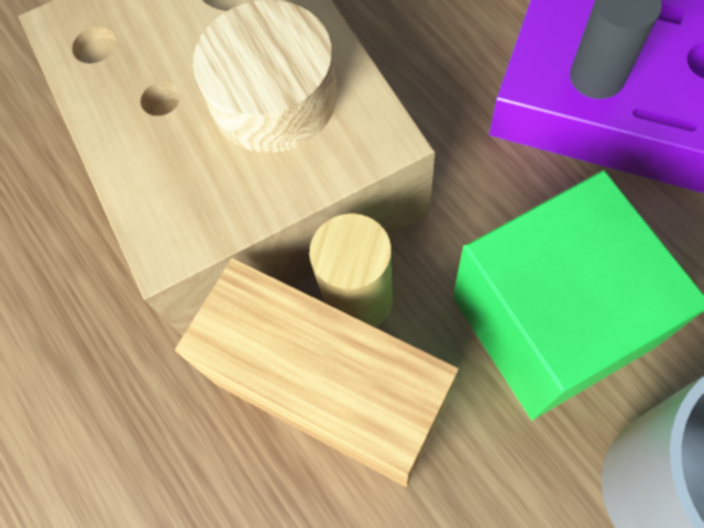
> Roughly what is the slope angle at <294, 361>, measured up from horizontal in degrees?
0
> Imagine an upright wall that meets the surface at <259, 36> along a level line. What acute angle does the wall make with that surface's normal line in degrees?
0
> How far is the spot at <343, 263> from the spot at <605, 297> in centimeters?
9.1
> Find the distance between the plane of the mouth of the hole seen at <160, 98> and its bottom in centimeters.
1.2
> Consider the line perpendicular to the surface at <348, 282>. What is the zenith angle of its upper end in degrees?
1
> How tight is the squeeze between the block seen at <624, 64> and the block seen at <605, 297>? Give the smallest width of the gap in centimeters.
3.9
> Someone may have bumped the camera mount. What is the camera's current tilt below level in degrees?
68
